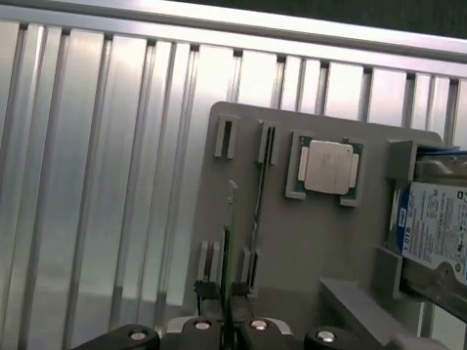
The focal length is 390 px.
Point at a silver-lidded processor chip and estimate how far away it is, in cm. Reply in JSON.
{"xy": [329, 168], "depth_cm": 32.3}
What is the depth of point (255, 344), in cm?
9.7
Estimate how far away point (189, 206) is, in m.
0.342
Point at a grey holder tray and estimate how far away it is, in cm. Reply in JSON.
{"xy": [303, 253], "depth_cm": 33.5}
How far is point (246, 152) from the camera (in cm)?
33.7
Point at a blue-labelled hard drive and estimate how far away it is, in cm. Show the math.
Position in the image: (448, 225)
Endpoints: (452, 150), (452, 313)
Apparent size = 313 − 150 = 163 px
Real size ≈ 10.7 cm
Depth = focal length × real size ÷ apparent size = 390 × 10.7 ÷ 163 = 25.6 cm
